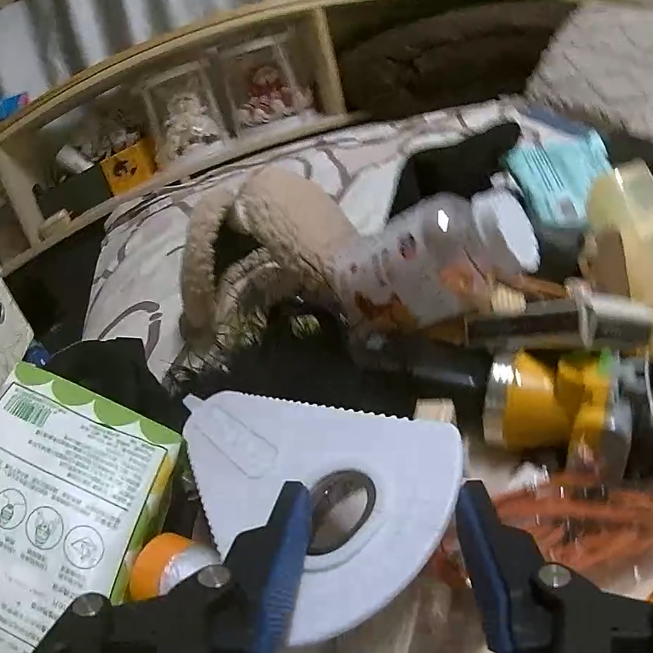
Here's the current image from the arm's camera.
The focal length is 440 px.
In the depth comparison of the white bottle at pixel (428,269) and the box at pixel (129,166), the closer one is the white bottle.
From the image, the width of the white bottle at pixel (428,269) is estimated at 0.066 metres.
The depth of the green-white packet is 0.129 metres.
